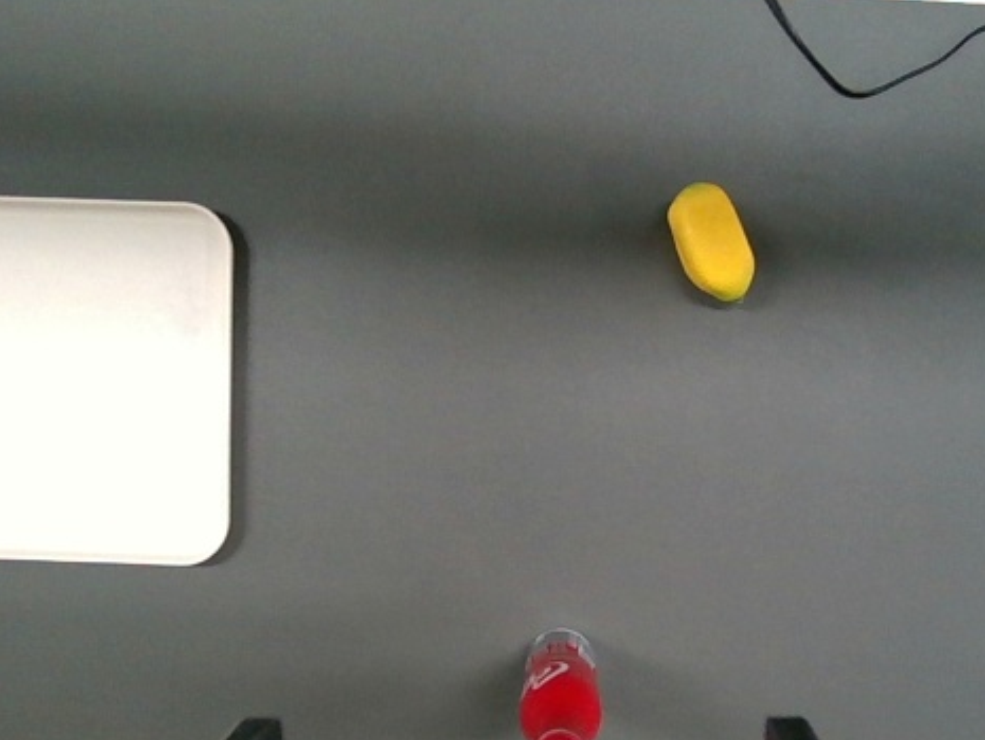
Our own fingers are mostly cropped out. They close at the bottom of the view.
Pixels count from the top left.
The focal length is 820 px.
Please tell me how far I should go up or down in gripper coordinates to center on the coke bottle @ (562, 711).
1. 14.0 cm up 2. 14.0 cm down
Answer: 2
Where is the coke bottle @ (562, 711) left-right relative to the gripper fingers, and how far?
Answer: 0.5 cm to the right
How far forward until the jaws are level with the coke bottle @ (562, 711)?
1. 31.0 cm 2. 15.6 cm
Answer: 1
